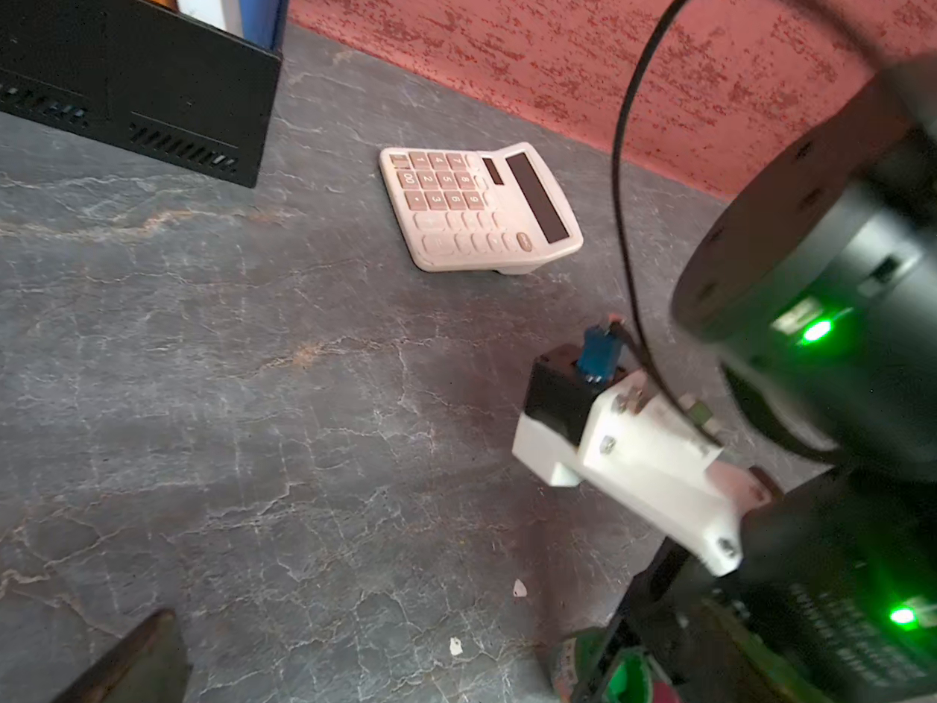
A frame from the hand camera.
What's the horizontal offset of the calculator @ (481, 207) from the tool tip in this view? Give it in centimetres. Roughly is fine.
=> 4 cm right
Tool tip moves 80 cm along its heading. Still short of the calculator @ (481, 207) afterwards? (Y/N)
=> N
